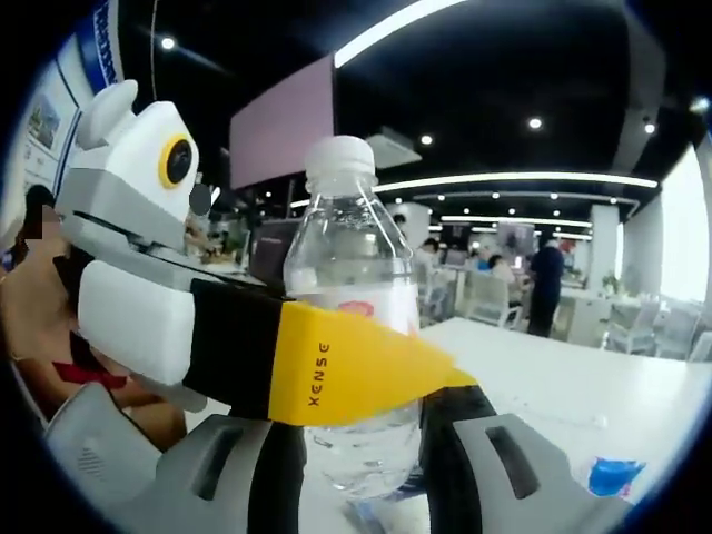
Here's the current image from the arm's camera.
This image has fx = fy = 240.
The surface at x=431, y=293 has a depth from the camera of 2.94 m.
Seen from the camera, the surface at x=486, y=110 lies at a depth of 2.17 m.
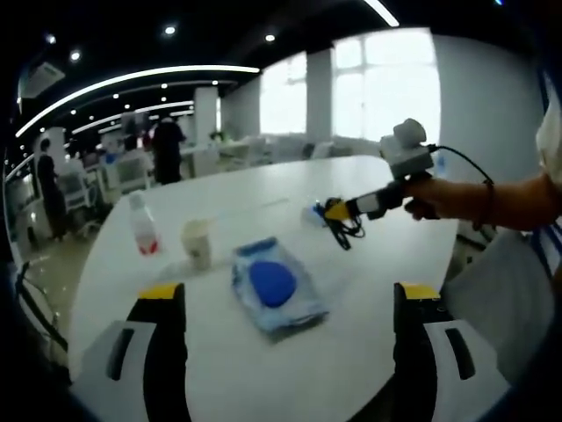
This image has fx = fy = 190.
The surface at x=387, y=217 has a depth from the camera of 0.55 m.
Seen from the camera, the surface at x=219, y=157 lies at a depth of 3.25 m.
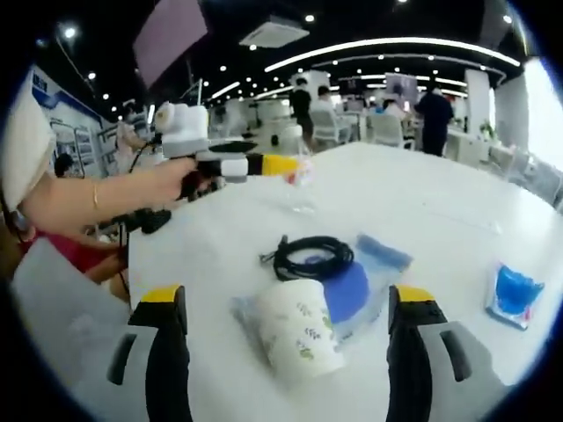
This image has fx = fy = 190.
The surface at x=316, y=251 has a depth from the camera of 0.28 m.
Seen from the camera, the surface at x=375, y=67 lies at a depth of 4.25 m.
